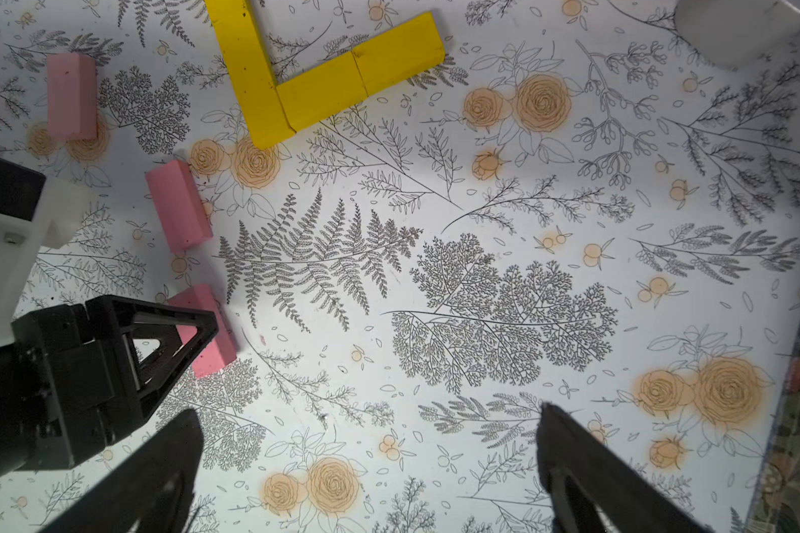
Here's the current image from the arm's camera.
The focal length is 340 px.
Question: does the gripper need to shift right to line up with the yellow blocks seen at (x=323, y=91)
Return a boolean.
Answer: False

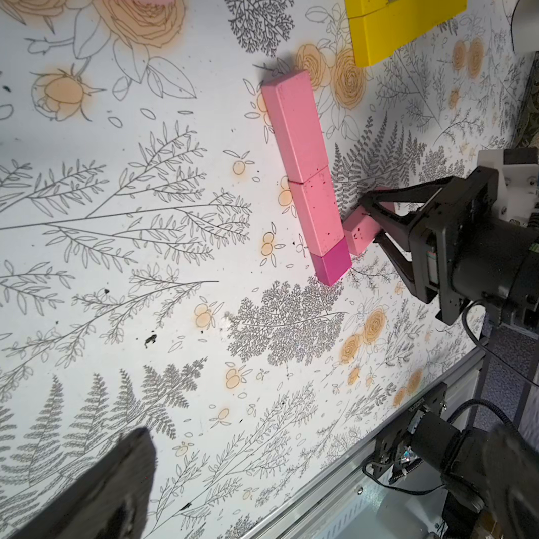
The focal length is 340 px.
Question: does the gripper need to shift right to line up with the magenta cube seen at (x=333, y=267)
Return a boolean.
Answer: True

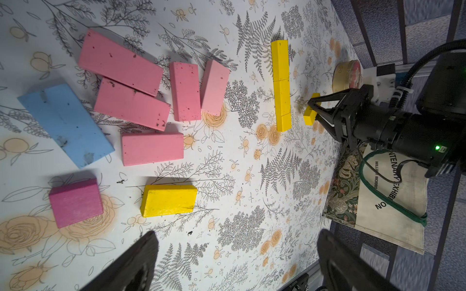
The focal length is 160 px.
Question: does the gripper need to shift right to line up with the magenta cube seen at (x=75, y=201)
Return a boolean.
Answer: False

